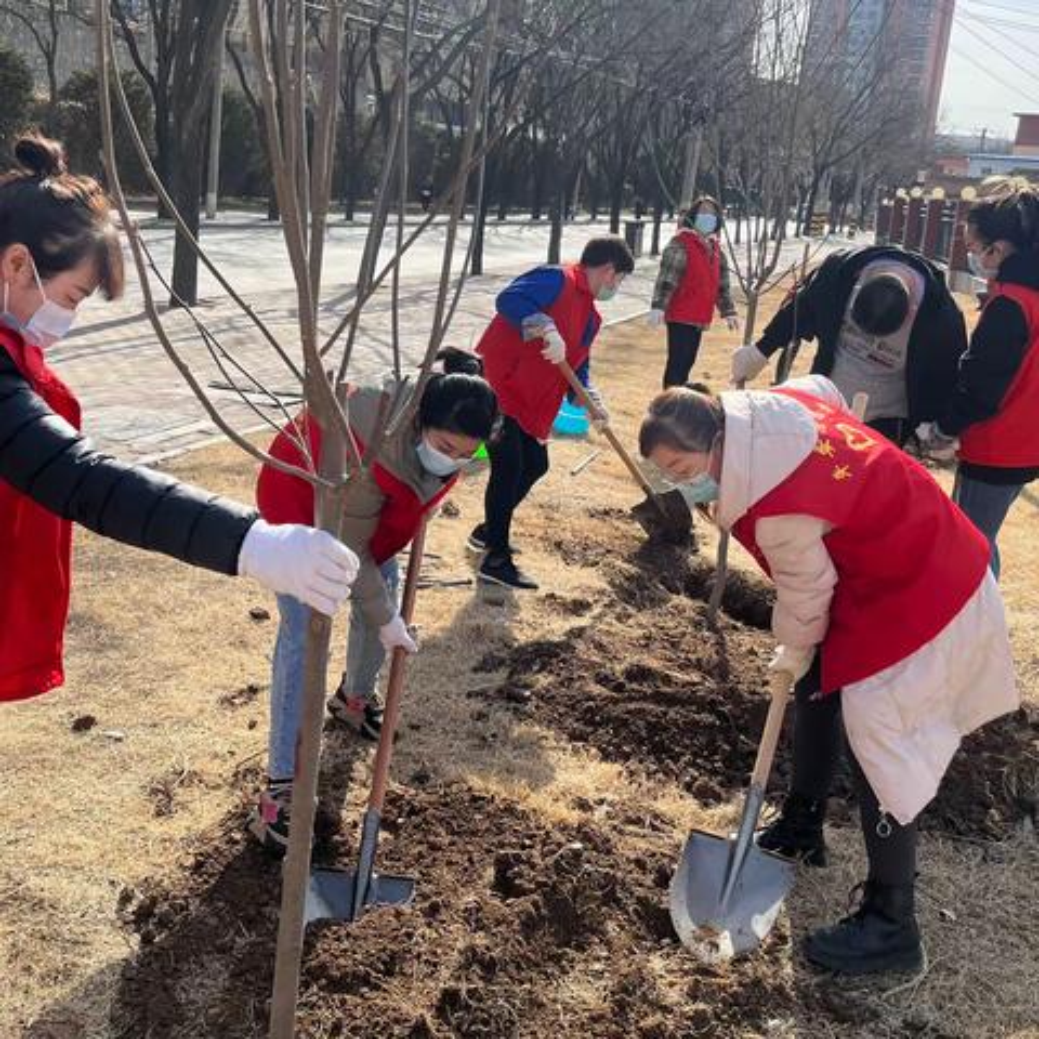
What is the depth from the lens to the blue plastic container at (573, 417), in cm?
766.8
